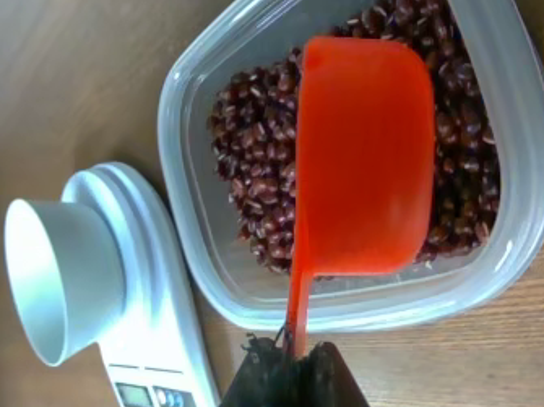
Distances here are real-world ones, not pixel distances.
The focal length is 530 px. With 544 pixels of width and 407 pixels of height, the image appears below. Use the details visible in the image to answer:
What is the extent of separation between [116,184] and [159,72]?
0.286ft

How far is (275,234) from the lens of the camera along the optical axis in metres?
0.22

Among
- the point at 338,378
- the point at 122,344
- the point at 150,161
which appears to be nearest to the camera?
the point at 338,378

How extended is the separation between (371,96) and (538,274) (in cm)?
13.2

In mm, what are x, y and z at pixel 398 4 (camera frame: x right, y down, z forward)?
(43, -67, 171)

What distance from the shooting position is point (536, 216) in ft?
0.39

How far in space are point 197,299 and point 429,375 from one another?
0.629 feet

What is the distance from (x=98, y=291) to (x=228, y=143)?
177 millimetres

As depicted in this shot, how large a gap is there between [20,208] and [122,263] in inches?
3.39

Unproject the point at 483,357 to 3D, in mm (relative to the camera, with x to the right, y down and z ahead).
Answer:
(88, 64, 217)

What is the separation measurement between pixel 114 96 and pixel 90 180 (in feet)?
0.27

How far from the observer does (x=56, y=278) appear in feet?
1.44

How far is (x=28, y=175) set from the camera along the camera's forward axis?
25.21 inches

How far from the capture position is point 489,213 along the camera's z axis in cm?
15.7

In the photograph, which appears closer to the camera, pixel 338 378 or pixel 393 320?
pixel 338 378

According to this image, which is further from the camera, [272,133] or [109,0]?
[109,0]

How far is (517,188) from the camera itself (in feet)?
0.39

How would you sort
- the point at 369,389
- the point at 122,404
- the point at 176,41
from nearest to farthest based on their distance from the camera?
the point at 369,389 → the point at 176,41 → the point at 122,404

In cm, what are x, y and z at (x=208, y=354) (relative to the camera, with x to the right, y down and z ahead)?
(-4.4, 10.7, 38.7)

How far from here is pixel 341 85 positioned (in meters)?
0.10

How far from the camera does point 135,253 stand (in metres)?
0.37

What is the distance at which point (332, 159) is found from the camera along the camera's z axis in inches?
3.85

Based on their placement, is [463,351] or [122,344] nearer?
[463,351]
